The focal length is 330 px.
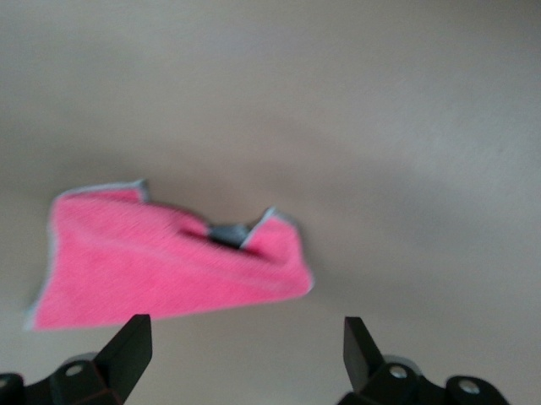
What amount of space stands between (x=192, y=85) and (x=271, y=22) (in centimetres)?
7.9

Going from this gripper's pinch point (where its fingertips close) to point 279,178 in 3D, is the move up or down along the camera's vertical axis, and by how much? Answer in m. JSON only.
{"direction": "up", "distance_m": 0.082}

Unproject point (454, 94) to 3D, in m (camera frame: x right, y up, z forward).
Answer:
(0.153, 0.093, 0.274)

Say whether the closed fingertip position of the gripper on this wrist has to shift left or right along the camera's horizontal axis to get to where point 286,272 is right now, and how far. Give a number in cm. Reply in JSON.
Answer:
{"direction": "right", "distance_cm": 2.3}

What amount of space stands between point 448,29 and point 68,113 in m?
0.315

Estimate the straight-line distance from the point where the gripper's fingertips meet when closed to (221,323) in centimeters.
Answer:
18.7

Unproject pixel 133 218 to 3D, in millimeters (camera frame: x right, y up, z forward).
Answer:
(-121, -12, 283)

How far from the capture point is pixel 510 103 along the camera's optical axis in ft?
0.911

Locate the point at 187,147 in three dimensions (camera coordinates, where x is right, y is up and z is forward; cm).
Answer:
(-7.3, 4.9, 28.0)

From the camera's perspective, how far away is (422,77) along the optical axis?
26.9cm

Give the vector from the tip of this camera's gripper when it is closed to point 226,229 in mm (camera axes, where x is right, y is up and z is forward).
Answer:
(-32, 36, 138)

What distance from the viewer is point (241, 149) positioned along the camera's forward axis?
0.282m

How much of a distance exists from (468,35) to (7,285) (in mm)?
468

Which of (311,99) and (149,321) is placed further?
(311,99)

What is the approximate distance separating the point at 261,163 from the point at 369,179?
9.8cm

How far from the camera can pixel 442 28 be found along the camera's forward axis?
0.843 feet

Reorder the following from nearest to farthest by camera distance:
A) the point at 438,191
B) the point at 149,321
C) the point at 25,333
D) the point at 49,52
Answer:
the point at 149,321, the point at 49,52, the point at 438,191, the point at 25,333

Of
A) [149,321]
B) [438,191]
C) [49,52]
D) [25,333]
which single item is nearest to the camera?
[149,321]

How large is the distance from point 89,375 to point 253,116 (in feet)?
0.714

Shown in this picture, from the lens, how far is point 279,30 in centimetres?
25.4

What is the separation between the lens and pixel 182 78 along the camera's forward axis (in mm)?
262

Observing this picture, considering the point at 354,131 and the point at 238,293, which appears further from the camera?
the point at 238,293

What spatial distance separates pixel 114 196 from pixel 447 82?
0.983ft

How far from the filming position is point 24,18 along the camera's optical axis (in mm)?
244

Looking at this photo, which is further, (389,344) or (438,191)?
(389,344)

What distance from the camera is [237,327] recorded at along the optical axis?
33.7cm

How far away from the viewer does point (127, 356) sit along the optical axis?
0.124m
